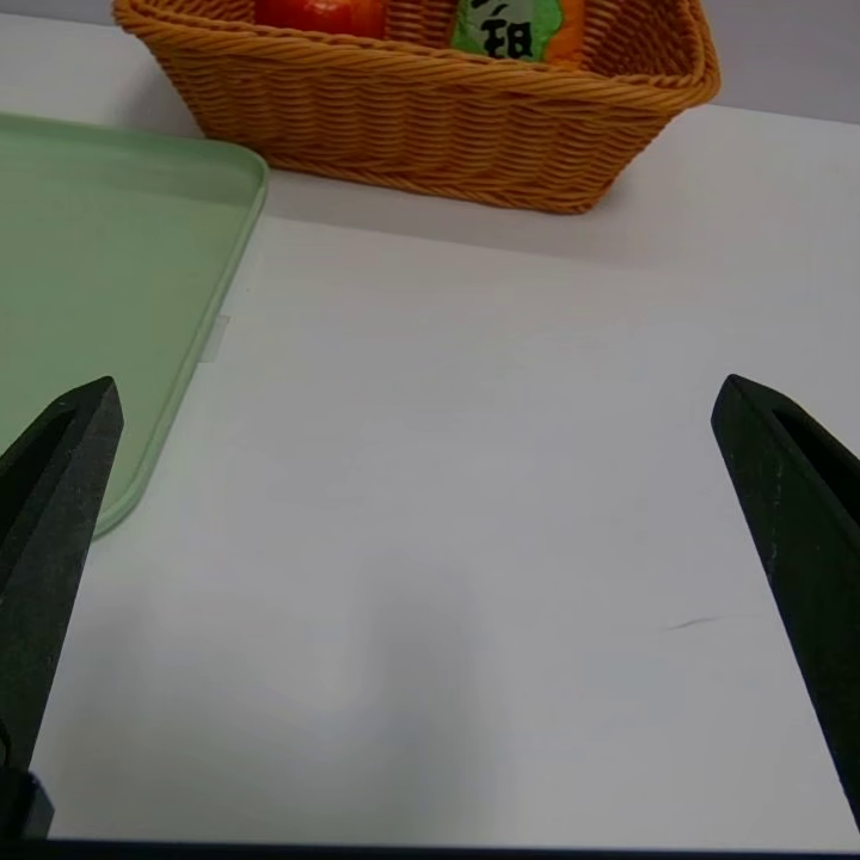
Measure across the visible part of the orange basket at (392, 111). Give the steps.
Physical size ≈ 25.0 cm
Opposite edges: (188, 106), (694, 106)
Apparent size = 694 - 188 = 506 px
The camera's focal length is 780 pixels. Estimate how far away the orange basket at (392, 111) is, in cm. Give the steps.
Depth = focal length · physical size / apparent size = 780 · 25.0 / 506 = 38.5 cm
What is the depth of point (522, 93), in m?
0.357
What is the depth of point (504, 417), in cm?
32.5
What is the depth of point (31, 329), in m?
0.336
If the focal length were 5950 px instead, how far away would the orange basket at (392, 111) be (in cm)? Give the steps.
Depth = focal length · physical size / apparent size = 5950 · 25.0 / 506 = 294.0 cm
